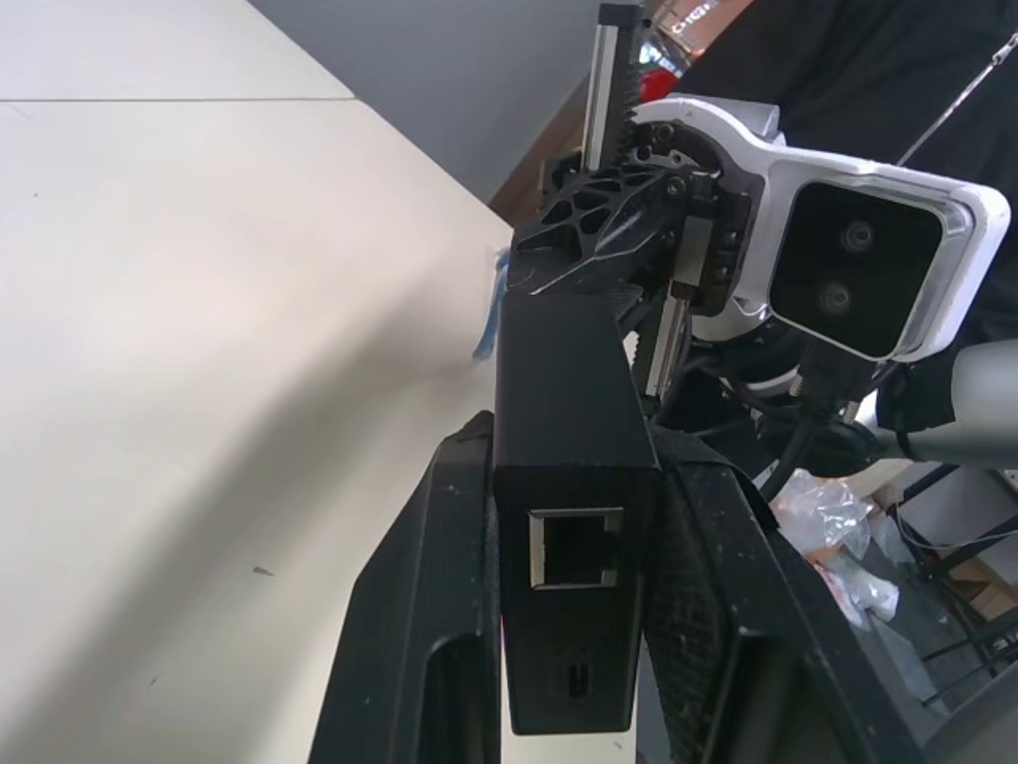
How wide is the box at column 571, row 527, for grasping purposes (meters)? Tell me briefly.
Probably around 0.018m.

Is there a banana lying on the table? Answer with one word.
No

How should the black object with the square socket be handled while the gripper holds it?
Grip it firmly by its flat sides without crushing it, and keep anything from poking into its socket.

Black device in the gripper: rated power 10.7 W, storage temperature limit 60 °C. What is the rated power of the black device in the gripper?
The black device's rated power is 10.7 W.

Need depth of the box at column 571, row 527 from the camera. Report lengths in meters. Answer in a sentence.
I'd say 0.074m.

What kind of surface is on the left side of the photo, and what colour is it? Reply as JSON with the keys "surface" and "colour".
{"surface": "tabletop", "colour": "white"}

